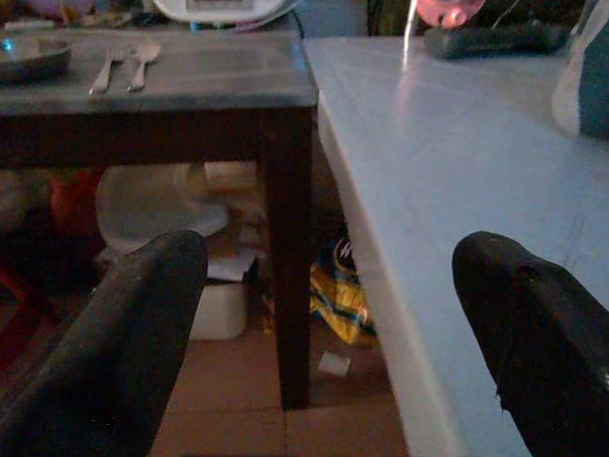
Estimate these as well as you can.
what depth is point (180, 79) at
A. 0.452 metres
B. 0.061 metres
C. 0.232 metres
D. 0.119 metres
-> A
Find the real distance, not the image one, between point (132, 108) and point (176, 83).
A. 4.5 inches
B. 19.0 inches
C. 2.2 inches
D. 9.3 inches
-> C
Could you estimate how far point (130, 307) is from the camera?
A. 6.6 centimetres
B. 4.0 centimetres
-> A
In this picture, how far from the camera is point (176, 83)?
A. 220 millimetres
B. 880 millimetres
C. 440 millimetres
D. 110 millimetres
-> C
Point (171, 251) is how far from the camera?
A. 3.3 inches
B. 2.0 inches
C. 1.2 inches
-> A
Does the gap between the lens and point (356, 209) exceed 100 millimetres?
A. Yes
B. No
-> A
